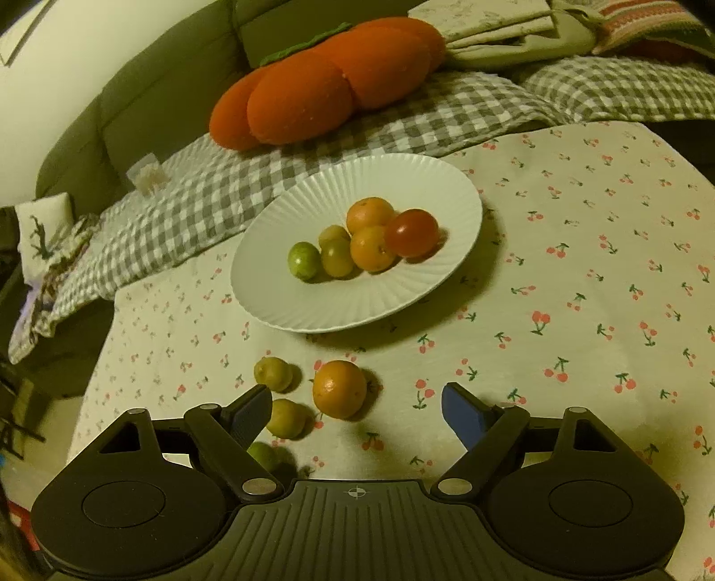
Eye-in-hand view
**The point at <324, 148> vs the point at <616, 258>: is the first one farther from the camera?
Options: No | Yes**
Yes

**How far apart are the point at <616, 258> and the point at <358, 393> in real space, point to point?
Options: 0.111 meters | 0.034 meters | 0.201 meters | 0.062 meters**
0.201 meters

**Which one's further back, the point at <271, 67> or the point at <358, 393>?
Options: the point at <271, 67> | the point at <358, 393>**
the point at <271, 67>

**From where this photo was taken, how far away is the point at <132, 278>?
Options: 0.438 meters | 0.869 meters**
0.438 meters

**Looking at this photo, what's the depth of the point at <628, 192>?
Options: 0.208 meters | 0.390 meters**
0.208 meters

